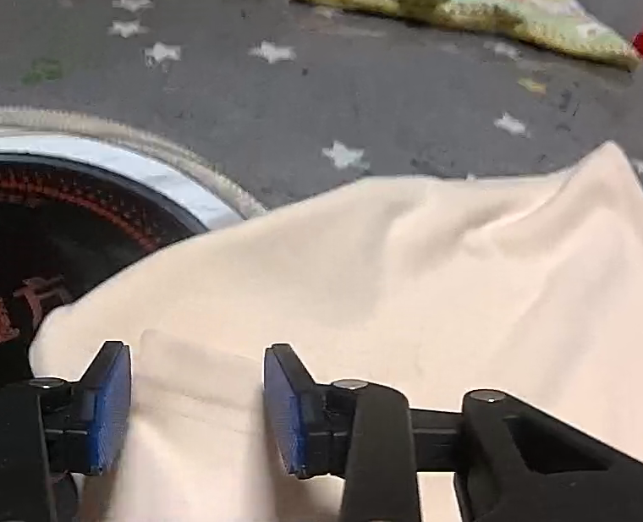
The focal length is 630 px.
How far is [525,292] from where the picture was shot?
9.51 inches

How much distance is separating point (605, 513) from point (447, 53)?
0.405 metres

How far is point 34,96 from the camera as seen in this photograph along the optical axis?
30.0 cm

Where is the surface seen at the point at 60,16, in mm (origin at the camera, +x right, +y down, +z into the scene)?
(-175, -168, 380)

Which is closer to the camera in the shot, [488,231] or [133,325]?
[133,325]

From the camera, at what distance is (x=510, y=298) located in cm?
23.8

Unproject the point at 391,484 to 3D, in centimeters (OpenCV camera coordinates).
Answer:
(0.9, 2.8, 7.5)

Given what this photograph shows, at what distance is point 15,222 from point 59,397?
0.541 ft

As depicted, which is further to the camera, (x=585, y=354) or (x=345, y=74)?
(x=345, y=74)

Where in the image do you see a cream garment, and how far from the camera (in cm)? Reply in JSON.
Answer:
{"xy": [447, 286], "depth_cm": 23.6}

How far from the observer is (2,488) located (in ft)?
0.215

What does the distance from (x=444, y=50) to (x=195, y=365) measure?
34.1 centimetres

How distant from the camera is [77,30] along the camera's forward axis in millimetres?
367

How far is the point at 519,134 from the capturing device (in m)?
0.353

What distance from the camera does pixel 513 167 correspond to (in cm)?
32.3

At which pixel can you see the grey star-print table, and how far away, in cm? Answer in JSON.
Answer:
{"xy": [108, 68], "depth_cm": 33.3}

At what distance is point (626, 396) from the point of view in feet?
0.701

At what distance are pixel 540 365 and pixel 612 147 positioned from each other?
0.446 feet

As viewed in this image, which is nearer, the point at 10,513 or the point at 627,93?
the point at 10,513
